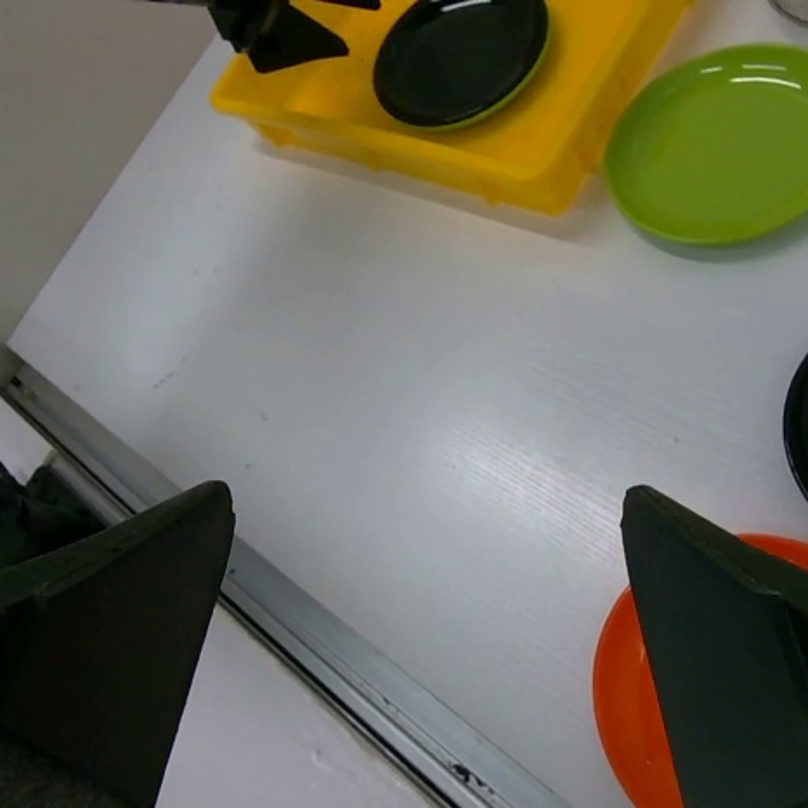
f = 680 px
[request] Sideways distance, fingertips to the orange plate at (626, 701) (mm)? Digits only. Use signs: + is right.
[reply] +94
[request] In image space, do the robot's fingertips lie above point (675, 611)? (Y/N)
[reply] Y
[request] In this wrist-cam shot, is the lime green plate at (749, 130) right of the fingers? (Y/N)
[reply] Y
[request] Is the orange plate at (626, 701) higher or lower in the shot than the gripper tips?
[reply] lower
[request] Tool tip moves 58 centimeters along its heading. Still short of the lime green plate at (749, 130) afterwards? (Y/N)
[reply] N
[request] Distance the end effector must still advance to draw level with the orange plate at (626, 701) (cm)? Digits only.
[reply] 2.6
